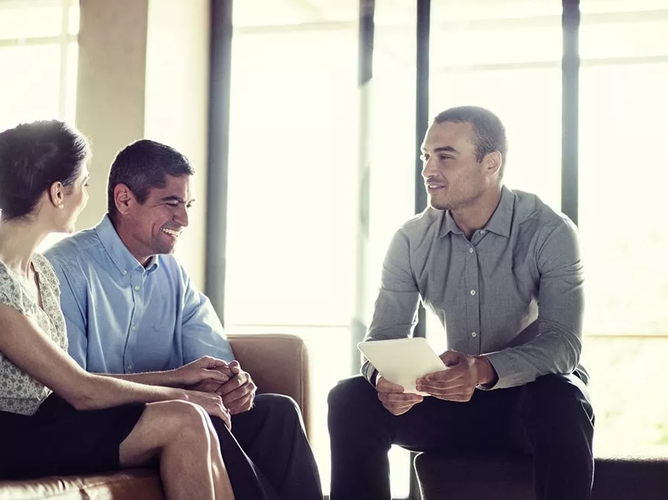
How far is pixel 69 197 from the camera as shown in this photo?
211cm

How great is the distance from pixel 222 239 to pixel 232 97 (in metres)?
0.62

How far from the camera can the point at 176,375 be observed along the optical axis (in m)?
2.23

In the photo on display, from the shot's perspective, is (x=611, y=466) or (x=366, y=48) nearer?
(x=611, y=466)

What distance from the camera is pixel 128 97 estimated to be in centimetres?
380

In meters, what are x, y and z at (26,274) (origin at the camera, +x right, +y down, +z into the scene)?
(-0.66, 0.05, 2.08)

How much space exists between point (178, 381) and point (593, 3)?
395 centimetres

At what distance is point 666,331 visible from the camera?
5.51m

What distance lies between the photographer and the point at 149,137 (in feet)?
12.5

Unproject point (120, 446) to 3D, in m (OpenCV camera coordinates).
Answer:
(-0.43, 0.39, 1.95)

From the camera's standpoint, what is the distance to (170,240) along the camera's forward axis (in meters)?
2.42

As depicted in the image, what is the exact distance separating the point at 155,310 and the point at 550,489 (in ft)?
3.48

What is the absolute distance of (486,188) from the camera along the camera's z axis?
2.62 m

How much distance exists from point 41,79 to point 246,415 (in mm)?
2590

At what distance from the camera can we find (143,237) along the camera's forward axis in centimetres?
241

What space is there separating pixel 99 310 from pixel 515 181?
2.19 meters

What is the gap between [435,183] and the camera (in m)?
2.62

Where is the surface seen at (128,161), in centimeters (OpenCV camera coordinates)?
(-51, -22, 242)

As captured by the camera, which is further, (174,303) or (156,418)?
(174,303)

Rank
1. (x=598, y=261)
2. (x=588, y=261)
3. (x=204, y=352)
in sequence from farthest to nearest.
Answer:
(x=598, y=261)
(x=588, y=261)
(x=204, y=352)

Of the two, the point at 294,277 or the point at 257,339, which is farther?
the point at 294,277

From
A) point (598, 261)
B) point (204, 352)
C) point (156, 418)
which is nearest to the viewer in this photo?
point (156, 418)

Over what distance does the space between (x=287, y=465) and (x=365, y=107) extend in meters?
2.11
